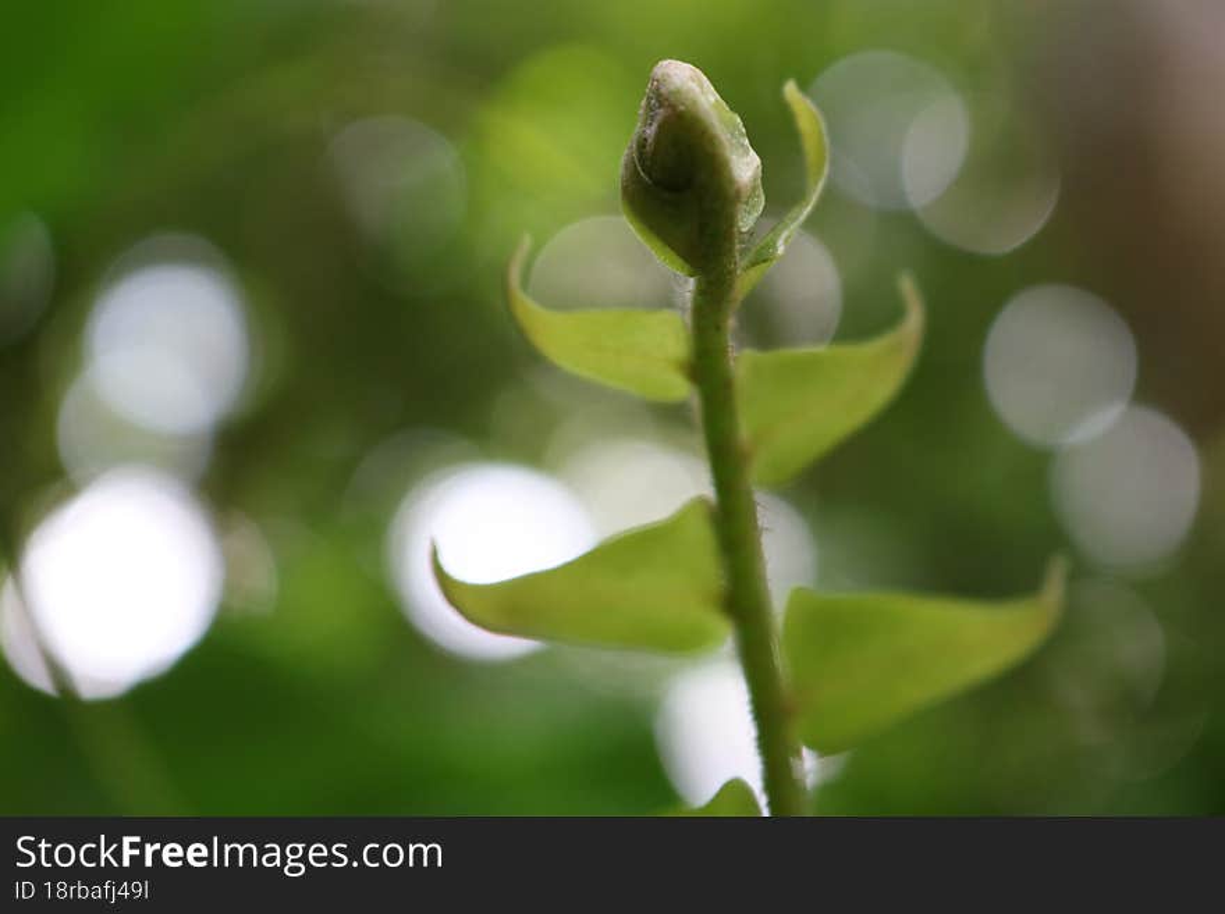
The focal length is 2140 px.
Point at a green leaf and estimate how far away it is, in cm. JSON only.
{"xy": [615, 590], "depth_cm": 11.8}
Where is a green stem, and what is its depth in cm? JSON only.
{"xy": [742, 533], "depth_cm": 10.9}
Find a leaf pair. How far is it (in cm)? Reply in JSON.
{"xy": [819, 632], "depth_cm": 12.0}
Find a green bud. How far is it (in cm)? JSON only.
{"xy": [688, 169], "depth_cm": 9.4}
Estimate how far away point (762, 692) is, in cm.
11.0
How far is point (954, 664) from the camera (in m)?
0.121
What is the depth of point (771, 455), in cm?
11.7
